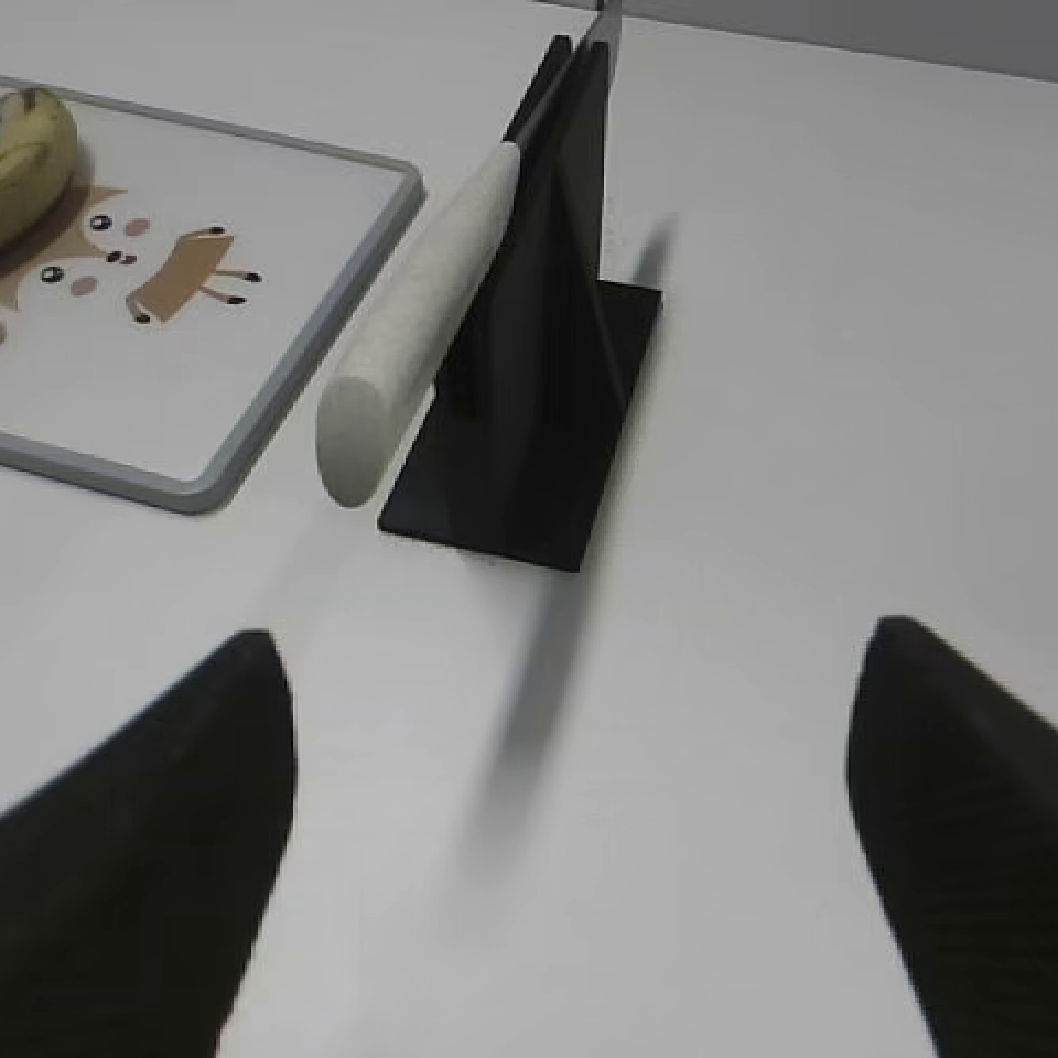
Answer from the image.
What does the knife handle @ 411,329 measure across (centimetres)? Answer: Maybe 2.3 centimetres.
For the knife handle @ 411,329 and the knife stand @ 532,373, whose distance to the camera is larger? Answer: The knife stand is further.
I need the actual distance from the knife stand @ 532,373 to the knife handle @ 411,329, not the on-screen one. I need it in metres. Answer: 0.124 metres or so.
